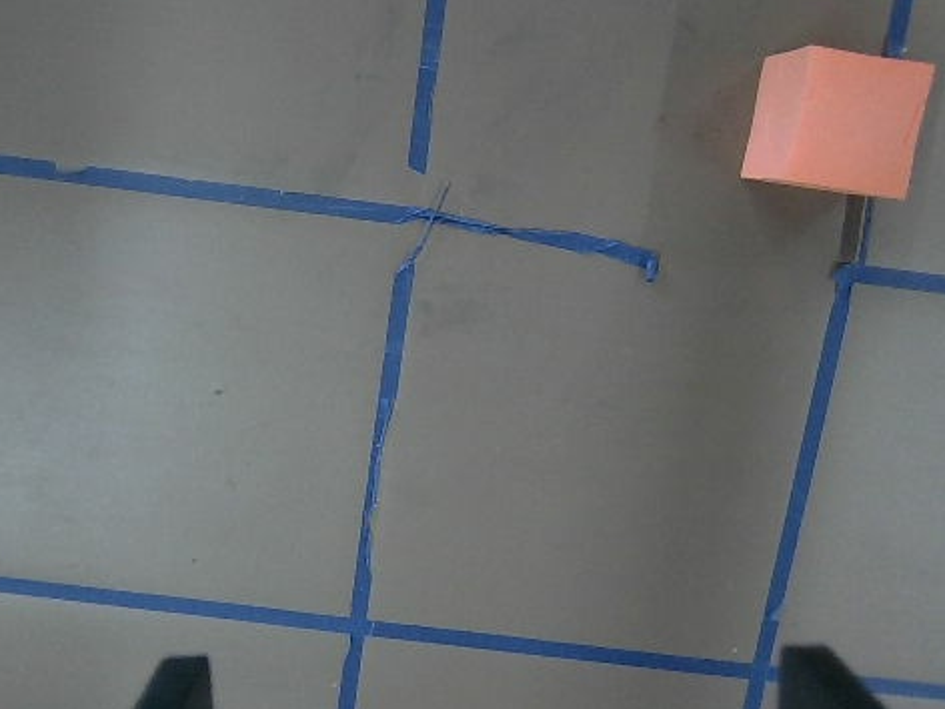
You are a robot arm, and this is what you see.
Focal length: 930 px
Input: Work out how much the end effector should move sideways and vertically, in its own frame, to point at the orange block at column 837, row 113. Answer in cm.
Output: The alignment correction needed for the orange block at column 837, row 113 in the gripper's own frame is 17.8 cm to the right and 13.2 cm up.
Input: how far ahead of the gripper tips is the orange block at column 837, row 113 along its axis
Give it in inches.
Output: The forward distance from the fingertips along the approach axis to the orange block at column 837, row 113 is 11.2 in.
